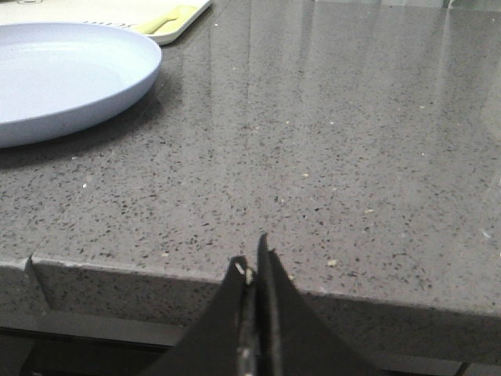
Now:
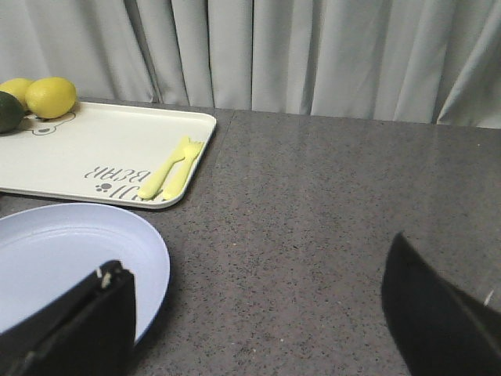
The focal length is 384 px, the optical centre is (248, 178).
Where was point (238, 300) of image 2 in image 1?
[238, 100]
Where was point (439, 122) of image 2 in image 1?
[451, 6]
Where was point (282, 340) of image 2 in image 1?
[287, 123]
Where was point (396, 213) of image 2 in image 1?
[410, 54]
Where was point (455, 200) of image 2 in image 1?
[472, 48]
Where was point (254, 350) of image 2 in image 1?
[256, 128]
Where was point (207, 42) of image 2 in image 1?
out of view
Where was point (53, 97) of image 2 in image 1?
out of view
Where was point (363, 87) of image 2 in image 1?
out of view
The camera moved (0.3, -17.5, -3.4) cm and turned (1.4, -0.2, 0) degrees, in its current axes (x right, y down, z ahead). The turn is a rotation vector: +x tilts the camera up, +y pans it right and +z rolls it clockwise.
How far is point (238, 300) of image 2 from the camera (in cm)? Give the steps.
Same point in image 1: (238, 100)
Lens distortion: small
With the camera's turn undone = (238, 100) rotated by (-1.4, 0.2, 0) degrees = (239, 110)
Disparity in y = 110 − 300 = -190 px
Pixels from centre = 110 − 178 = -68 px
Depth = (focal length × move down − pixels from centre × move ahead) ÷ disparity = (384 × (-17.5) − (-68) × (-3.4)) ÷ (-190) = (-6720 − 231.2) ÷ (-190) = -6951.2 ÷ (-190) = 36.6 cm
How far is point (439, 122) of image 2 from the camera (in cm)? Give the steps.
Same point in image 1: (451, 6)
Lens distortion: small
With the camera's turn undone = (451, 6) rotated by (-1.4, 0.2, 0) degrees = (451, 17)
Disparity in y = 17 − 122 = -105 px
Pixels from centre = 17 − 178 = -161 px
Depth = (focal length × move down − pixels from centre × move ahead) ÷ disparity = (384 × (-17.5) − (-161) × (-3.4)) ÷ (-105) = (-6720 − 547.4) ÷ (-105) = -7267.4 ÷ (-105) = 69.2 cm
